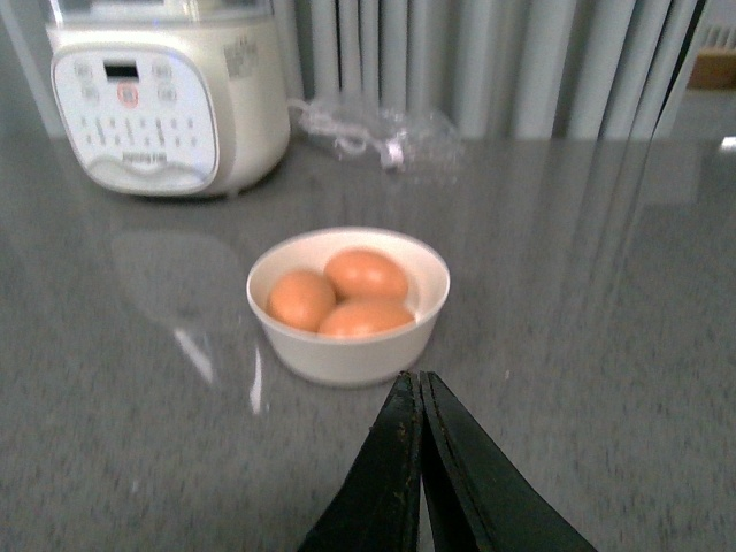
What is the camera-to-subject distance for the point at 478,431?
7.9 centimetres

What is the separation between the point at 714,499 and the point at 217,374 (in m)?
0.251

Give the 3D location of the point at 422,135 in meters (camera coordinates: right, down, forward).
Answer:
(0.064, -0.176, 0.548)

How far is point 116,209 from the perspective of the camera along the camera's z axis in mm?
462

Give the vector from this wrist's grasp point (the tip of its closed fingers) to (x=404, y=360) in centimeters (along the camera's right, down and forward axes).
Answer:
(1.1, 2.0, 14.9)

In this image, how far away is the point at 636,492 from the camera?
0.200m

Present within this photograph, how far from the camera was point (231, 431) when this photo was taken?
0.230 meters

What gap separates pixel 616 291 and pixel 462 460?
0.311 metres

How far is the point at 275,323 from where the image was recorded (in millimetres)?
232

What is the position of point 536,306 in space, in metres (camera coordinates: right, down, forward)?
(0.116, 0.017, 0.318)

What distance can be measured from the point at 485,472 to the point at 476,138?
669mm

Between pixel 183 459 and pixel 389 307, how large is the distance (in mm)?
126

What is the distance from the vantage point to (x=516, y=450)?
219mm

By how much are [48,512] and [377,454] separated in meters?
0.199

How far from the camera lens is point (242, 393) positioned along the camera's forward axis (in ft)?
0.824

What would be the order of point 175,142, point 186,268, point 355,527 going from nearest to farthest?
point 355,527
point 186,268
point 175,142

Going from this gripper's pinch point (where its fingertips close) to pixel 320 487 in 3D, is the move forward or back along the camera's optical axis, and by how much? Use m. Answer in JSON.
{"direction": "forward", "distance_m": 0.104}

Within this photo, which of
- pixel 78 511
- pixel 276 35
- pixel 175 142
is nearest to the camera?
pixel 78 511

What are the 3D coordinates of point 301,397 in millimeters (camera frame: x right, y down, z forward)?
(-37, 63, 248)

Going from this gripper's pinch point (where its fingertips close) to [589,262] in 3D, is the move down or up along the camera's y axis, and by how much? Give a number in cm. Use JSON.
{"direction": "up", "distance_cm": 3.8}

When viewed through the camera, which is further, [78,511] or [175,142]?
[175,142]

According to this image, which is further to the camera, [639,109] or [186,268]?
[639,109]

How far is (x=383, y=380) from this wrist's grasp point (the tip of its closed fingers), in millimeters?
155

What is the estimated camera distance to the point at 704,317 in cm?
30.6

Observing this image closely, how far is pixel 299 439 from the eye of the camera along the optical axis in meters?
0.225

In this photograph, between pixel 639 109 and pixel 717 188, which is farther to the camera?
pixel 639 109

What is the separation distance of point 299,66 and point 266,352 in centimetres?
50.1
